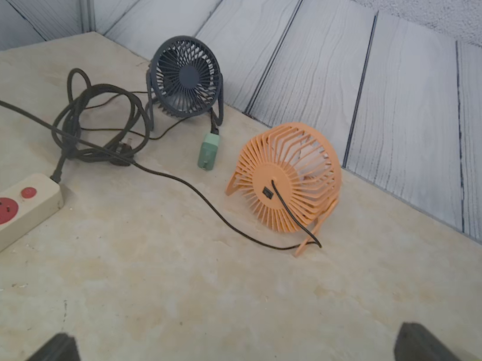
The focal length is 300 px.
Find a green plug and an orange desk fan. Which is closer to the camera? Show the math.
Green plug: at (211, 140), depth ~ 47.0 cm
Orange desk fan: at (288, 169), depth ~ 37.1 cm
Depths: 37.1 < 47.0
Closer: orange desk fan
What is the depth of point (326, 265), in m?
0.400
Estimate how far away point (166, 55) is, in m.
0.500
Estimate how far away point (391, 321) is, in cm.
36.3
